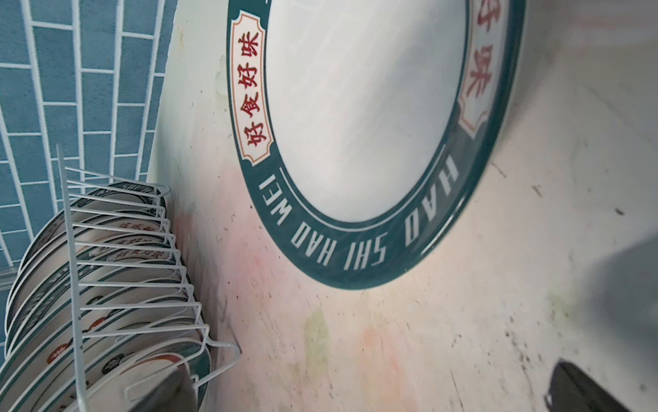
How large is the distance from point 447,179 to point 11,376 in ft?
1.282

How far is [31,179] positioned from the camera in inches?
25.07

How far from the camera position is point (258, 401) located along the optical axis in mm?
336

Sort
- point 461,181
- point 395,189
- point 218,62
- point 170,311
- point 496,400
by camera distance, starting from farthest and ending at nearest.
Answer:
point 170,311 → point 218,62 → point 395,189 → point 496,400 → point 461,181

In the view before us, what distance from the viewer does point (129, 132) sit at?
0.620m

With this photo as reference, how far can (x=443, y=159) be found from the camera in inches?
4.76

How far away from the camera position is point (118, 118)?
587 millimetres

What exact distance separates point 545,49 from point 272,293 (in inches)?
9.35

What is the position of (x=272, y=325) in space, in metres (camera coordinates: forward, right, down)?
(0.292, -0.041, 0.085)

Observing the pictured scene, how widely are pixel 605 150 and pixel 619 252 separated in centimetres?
2.6

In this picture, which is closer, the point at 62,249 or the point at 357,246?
the point at 357,246

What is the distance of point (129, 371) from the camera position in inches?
12.74

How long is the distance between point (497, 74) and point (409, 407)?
0.479ft

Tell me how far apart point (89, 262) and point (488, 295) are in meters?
0.368

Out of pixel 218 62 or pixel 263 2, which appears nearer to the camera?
pixel 263 2

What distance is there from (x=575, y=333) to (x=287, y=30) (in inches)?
7.71

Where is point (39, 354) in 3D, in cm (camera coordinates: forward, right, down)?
(33.0, -23.0, 11.0)

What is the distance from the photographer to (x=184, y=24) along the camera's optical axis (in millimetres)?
397

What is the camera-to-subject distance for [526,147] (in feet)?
0.357

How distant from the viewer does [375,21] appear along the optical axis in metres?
0.157

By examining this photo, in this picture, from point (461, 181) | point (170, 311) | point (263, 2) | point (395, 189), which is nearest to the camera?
point (461, 181)

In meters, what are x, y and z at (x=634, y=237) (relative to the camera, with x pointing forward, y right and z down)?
(0.088, 0.081, 0.008)

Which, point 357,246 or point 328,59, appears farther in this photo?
point 328,59
